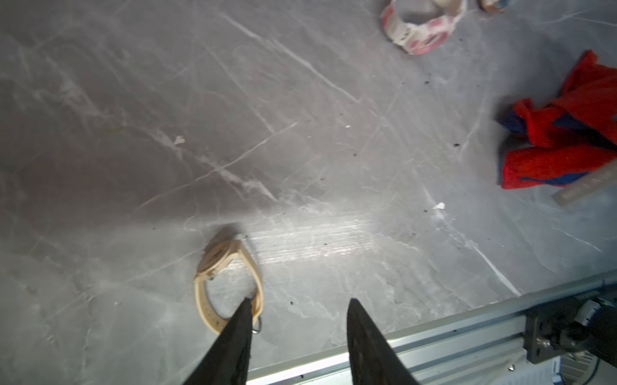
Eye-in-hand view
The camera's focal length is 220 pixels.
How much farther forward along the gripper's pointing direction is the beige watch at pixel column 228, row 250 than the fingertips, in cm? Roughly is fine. The beige watch at pixel column 228, row 250: 6 cm.
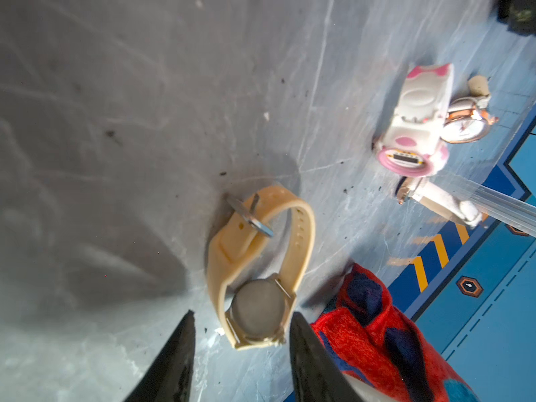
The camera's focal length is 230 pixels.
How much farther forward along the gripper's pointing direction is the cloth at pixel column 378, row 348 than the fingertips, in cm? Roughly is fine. The cloth at pixel column 378, row 348: 5 cm.
